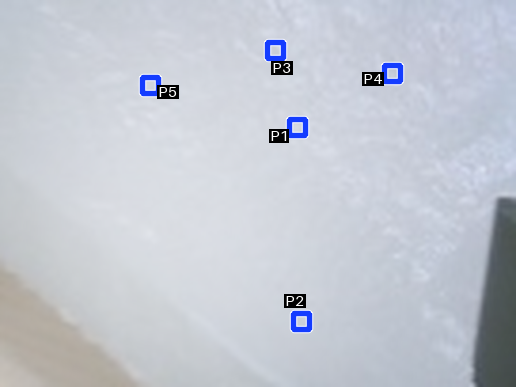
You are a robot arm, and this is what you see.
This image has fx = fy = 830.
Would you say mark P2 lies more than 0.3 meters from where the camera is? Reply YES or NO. NO
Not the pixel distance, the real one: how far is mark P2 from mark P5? about 0.058 meters
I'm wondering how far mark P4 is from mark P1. about 0.027 meters
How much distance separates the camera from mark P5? about 0.165 meters
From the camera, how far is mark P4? about 0.178 meters
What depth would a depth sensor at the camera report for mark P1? about 0.165 meters
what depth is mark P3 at about 0.177 meters
